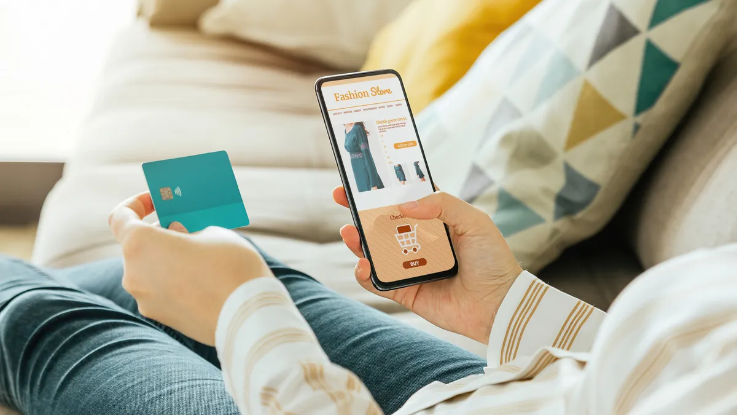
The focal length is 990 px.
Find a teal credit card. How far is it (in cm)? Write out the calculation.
Pixel: (196, 191)
Opposite edges: (144, 173), (244, 206)
Size in pixels = sqrt((244 - 144)**2 + (206 - 173)**2) = 105 px
Physical size ~ 7.3 cm
Distance = focal length * physical size / size in pixels = 990 * 7.3 / 105 = 68.8 cm
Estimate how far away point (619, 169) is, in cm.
81.5
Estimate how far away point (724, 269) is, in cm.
46.5
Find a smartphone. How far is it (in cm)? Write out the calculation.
Pixel: (386, 176)
Opposite edges: (352, 74), (419, 282)
Size in pixels = sqrt((419 - 352)**2 + (282 - 74)**2) = 219 px
Physical size ~ 16.1 cm
Distance = focal length * physical size / size in pixels = 990 * 16.1 / 219 = 72.8 cm
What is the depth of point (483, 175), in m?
0.87
